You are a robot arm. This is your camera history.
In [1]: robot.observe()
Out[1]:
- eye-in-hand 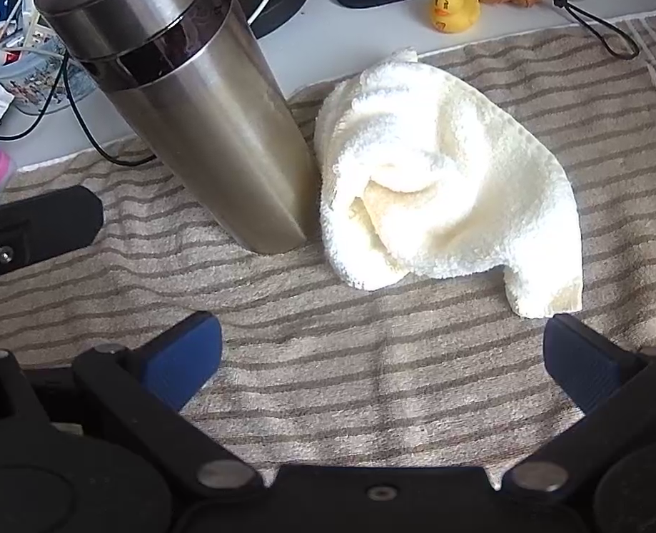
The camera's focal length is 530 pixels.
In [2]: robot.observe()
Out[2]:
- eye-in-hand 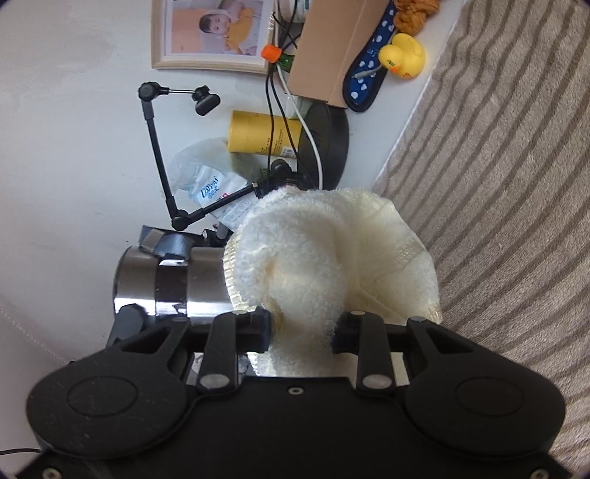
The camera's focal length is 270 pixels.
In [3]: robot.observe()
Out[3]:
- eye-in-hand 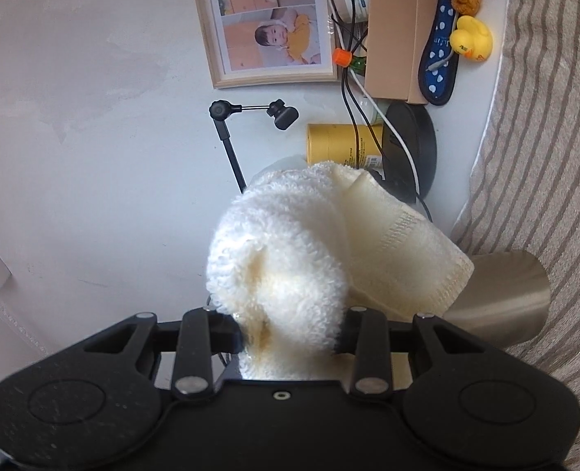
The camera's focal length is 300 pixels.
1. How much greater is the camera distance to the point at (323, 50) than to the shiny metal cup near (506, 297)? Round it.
24 cm.
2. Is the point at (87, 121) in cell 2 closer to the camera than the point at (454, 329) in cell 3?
No.
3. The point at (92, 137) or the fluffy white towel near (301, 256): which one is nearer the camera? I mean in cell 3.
The fluffy white towel near (301, 256).
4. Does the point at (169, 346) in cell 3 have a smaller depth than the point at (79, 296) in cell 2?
Yes.
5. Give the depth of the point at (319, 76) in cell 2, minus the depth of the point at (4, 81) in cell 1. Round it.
-15 cm.
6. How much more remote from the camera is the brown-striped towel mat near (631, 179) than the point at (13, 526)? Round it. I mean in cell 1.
28 cm.
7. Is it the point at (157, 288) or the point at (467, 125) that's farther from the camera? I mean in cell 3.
The point at (157, 288).
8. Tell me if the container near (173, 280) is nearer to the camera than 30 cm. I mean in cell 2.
Yes.
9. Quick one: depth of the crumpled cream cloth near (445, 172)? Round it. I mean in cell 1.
31 cm.
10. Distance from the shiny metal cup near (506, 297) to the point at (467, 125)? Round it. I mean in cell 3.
19 cm.
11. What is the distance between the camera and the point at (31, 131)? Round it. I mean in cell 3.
52 cm.
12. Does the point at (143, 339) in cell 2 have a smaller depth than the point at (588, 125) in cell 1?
Yes.
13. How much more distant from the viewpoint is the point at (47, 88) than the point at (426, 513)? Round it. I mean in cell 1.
42 cm.
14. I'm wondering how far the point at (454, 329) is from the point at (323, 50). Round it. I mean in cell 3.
47 cm.
